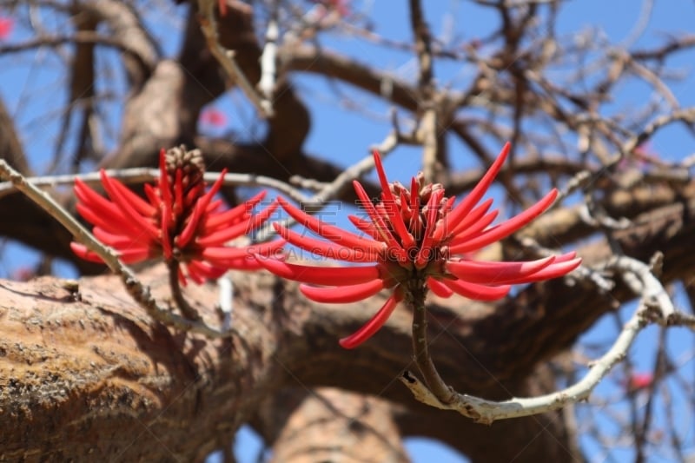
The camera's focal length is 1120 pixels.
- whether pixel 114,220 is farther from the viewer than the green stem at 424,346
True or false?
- true
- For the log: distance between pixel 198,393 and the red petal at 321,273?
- 17.3 centimeters
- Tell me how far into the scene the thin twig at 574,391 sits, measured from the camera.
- 48.1 centimeters
